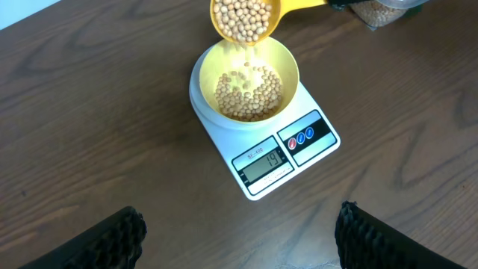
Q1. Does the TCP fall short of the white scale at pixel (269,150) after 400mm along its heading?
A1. No.

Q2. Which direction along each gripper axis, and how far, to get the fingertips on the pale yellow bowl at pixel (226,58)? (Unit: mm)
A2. Left 18mm, up 22mm, forward 263mm.

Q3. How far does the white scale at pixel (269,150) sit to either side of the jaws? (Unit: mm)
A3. Right 40mm.

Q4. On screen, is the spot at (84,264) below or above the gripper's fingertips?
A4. Below.

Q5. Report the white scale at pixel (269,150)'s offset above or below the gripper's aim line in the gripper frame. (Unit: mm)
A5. Down 90mm.

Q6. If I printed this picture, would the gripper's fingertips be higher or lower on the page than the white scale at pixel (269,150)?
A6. Lower.

